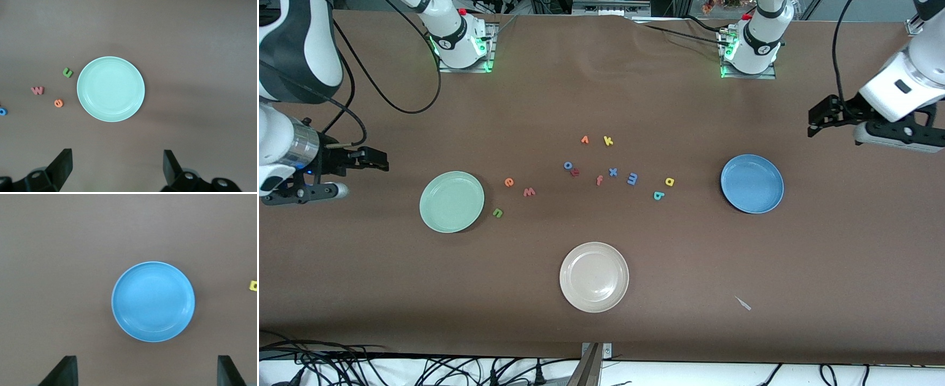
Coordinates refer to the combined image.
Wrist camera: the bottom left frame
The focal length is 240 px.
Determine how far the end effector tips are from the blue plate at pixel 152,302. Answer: 42.0 centimetres.
